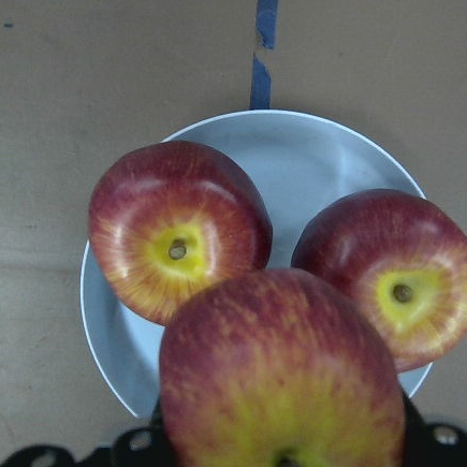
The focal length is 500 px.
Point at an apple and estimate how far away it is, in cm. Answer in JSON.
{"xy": [179, 224], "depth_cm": 19.0}
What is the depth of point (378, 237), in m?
0.195
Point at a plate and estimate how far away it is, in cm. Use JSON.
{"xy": [304, 160], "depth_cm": 24.8}
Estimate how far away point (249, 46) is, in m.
0.248
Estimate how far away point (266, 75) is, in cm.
25.0
